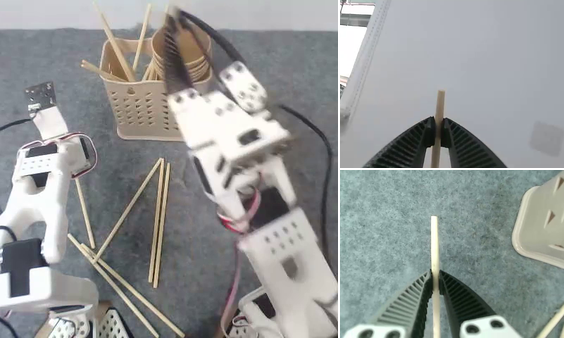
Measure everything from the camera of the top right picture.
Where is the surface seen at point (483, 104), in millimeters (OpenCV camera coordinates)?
(71, 46, 422)

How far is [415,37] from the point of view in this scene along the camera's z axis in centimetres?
52.3

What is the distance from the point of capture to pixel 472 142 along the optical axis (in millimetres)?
97

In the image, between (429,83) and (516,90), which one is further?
(429,83)

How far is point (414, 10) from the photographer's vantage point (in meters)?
0.54

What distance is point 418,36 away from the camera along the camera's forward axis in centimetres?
52.1

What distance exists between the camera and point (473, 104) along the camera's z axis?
0.43m

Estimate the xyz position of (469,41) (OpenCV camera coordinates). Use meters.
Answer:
(0.044, -0.106, 0.467)

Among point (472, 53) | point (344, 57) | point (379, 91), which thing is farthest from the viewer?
point (344, 57)

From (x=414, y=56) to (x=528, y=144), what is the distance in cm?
34.9

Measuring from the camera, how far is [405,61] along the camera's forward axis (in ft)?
1.69

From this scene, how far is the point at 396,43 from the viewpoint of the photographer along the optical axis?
0.54 metres

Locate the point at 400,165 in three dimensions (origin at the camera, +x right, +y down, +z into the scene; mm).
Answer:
(-23, 35, 82)

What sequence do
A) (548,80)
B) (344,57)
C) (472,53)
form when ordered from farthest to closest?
(344,57), (472,53), (548,80)

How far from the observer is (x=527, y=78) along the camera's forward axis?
40.5cm

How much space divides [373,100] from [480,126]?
0.31 m

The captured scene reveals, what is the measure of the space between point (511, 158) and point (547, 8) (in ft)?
1.10

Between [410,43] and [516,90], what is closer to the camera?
[516,90]

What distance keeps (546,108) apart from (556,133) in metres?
0.05

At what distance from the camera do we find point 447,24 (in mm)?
498

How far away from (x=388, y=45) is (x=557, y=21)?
0.44m

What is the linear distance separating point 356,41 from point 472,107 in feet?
1.55

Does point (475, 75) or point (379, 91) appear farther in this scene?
point (379, 91)
